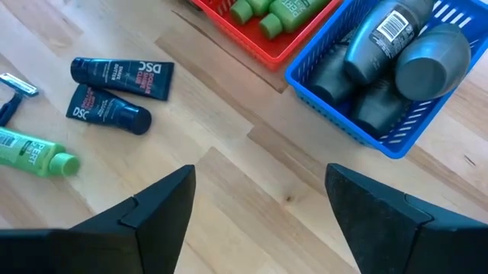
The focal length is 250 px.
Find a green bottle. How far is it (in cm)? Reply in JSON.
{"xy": [34, 155], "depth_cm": 25.0}
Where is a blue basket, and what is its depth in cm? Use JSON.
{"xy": [463, 12], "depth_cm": 21.0}
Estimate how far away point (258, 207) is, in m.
0.24
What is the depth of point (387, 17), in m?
0.19
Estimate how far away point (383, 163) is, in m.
0.24
